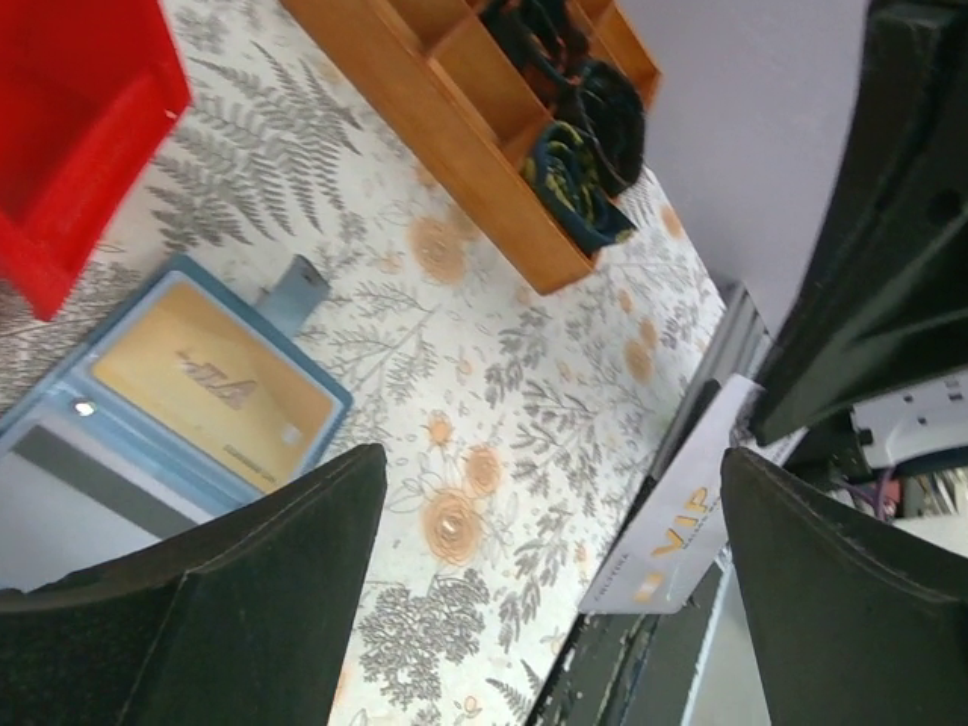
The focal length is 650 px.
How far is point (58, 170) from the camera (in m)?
0.218
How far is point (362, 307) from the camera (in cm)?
35.6
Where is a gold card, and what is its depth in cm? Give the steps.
Location: (188, 363)
Endpoints: (133, 323), (309, 449)
Size in pixels = sqrt((309 - 133)**2 + (449 - 323)**2) = 216 px
Physical size ~ 8.6 cm
Depth = focal length * physical size / size in pixels = 650 * 8.6 / 216 = 25.9 cm
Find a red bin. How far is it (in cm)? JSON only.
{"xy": [53, 91], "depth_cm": 26.1}
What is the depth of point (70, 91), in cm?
26.2
